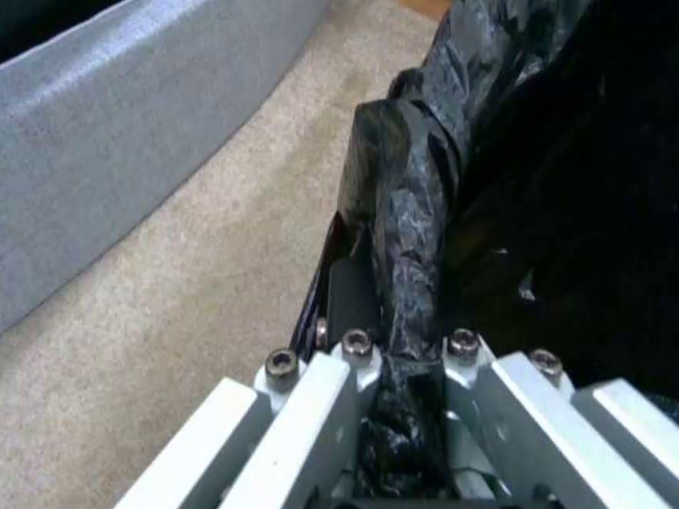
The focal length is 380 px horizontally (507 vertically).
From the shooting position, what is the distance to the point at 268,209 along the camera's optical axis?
524mm

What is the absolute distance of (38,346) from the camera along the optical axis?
1.383 ft

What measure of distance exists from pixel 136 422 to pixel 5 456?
0.117m

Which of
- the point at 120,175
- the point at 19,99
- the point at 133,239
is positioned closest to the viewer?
the point at 19,99

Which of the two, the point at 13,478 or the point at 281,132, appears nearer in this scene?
the point at 13,478

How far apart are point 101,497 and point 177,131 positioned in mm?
313

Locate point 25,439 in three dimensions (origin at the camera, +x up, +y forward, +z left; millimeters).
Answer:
(-139, 382, 314)

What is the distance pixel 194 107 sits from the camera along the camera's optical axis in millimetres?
481

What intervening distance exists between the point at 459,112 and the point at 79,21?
39.6cm

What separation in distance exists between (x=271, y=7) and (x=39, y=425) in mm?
469

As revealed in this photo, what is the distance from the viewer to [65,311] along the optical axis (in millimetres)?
440

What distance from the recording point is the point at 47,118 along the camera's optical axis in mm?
351

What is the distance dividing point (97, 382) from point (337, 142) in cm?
39.3

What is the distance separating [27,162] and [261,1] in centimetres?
30.8

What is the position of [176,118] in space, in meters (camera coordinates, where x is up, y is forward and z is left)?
(0.125, 0.465, 0.200)

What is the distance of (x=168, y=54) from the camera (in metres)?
0.417

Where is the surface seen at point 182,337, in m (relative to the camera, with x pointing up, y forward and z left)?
(-0.072, 0.438, 0.181)

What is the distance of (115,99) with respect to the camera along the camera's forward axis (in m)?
0.393

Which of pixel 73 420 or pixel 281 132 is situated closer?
pixel 73 420

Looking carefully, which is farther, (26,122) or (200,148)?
(200,148)

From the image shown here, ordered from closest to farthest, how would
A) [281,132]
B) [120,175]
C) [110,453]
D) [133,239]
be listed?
[110,453] → [120,175] → [133,239] → [281,132]

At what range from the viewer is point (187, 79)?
0.454 m

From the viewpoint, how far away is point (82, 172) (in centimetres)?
40.0
